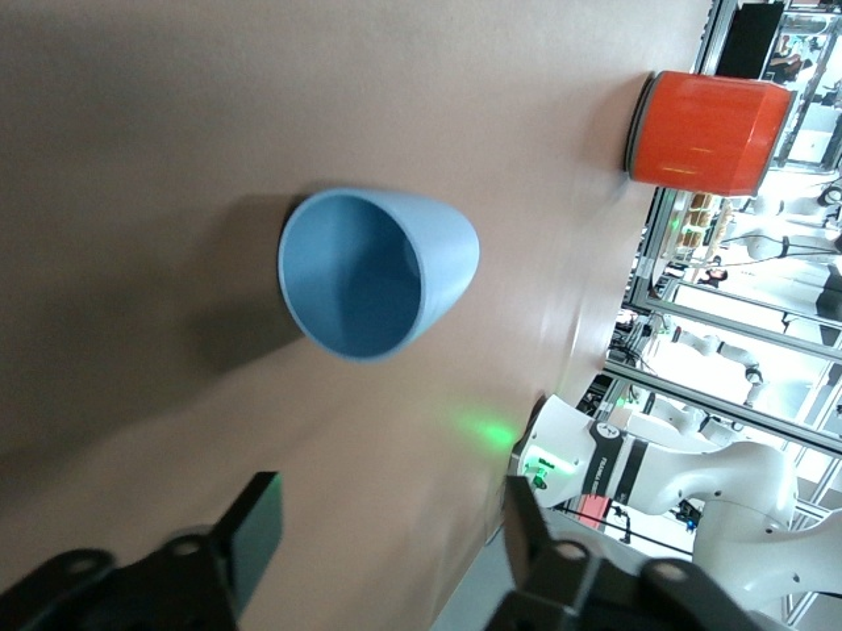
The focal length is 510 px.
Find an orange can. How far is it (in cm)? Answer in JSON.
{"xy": [705, 132], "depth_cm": 77.1}
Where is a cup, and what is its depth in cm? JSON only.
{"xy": [375, 263], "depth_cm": 30.3}
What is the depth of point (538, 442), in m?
0.84
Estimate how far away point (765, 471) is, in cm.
75.9
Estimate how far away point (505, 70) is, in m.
0.39
